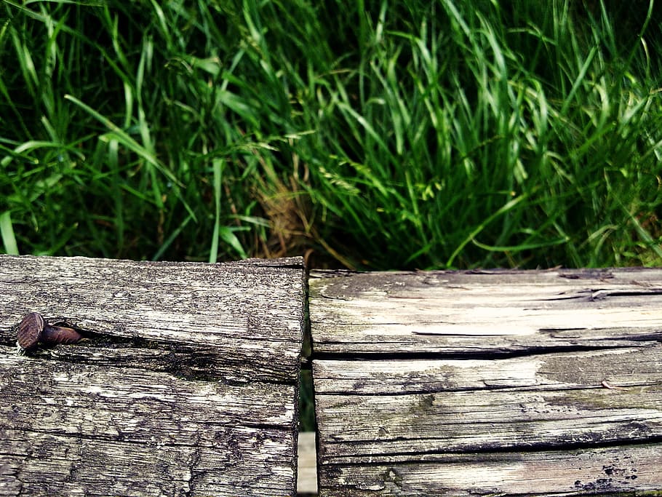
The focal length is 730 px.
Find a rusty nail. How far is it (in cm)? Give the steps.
Pixel: (42, 332)
Edges: (18, 332), (82, 335)
Size in the image = √((82 - 18)² + (335 - 332)²) = 64 px
Physical size ≈ 1.9 cm
Distance = focal length × physical size / size in the image = 730 × 1.9 / 64 = 21.7 cm
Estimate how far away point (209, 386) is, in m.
0.213
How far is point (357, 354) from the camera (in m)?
0.236
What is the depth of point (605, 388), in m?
0.232
